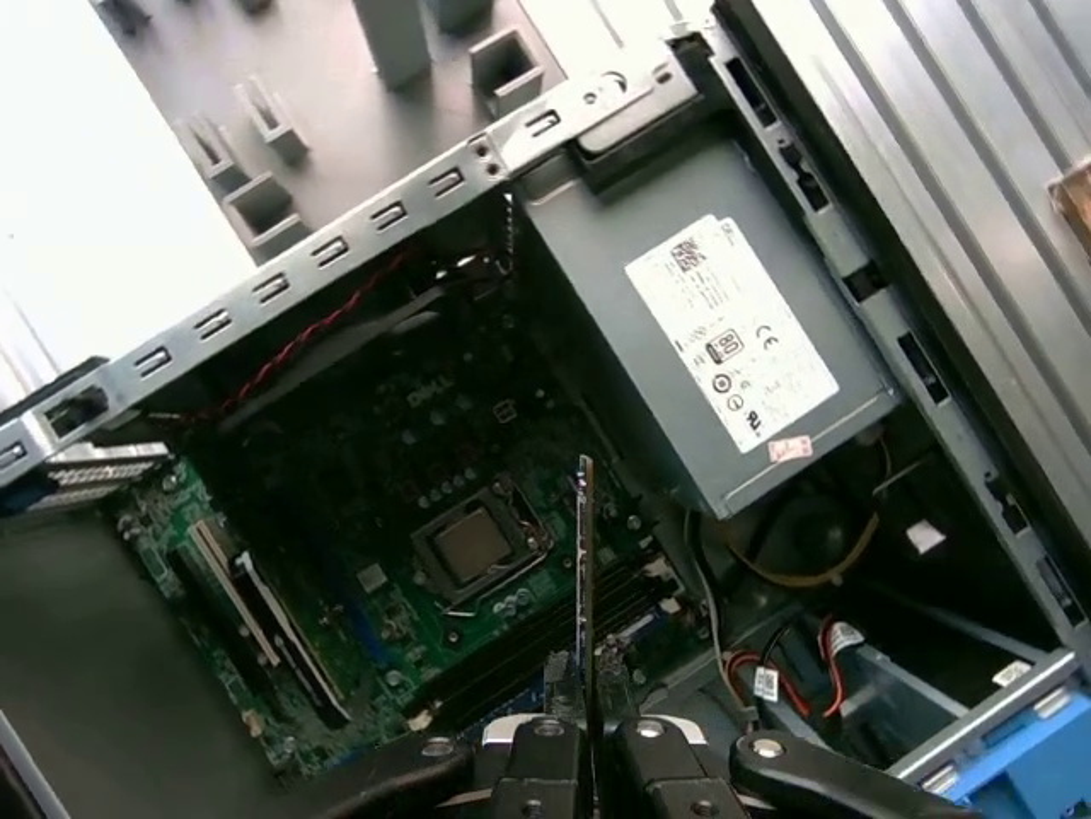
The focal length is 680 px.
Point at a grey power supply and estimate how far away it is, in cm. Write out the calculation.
Location: (750, 342)
Edge pixels: (625, 188), (792, 474)
Apparent size = √((792 - 625)² + (474 - 188)²) = 331 px
Real size ≈ 11.6 cm
Distance = focal length × real size / apparent size = 680 × 11.6 / 331 = 23.8 cm
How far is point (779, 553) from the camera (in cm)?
39.1
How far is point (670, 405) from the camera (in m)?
0.237
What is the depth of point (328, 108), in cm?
38.0
